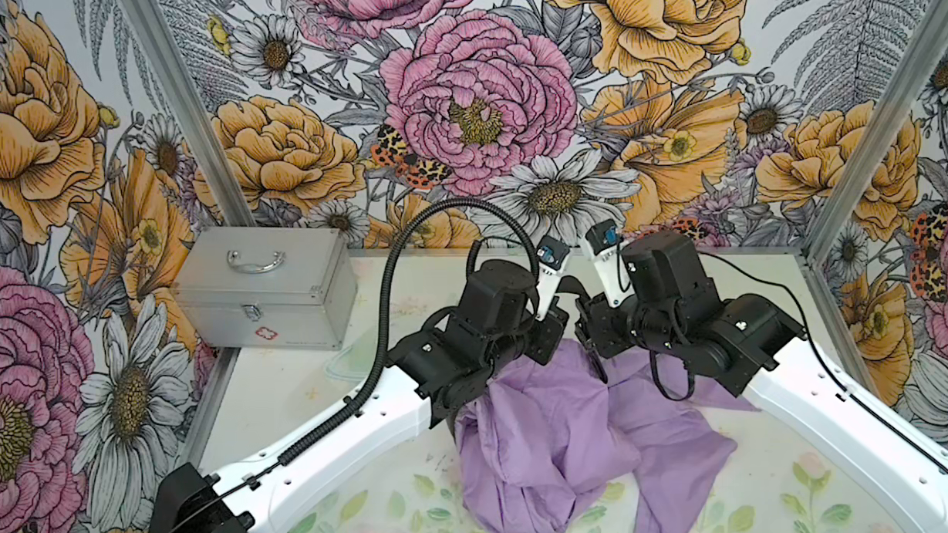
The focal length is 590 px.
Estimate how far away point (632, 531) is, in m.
0.870
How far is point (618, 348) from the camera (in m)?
0.675
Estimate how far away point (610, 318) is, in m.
0.662
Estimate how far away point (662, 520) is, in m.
0.863
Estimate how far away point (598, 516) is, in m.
0.888
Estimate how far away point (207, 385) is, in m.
1.087
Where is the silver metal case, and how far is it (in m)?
(266, 287), 0.970 m
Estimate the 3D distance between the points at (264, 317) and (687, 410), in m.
0.725
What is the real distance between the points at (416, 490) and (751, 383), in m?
0.582
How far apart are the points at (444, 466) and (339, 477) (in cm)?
46.4
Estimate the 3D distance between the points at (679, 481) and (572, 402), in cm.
20.9
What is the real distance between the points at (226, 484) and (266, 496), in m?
0.031
